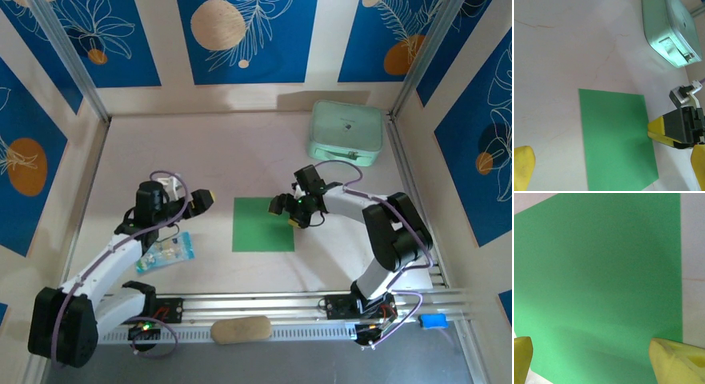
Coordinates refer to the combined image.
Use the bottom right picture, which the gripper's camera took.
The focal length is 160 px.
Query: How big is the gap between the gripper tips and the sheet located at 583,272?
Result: Approximately 1.8 inches.
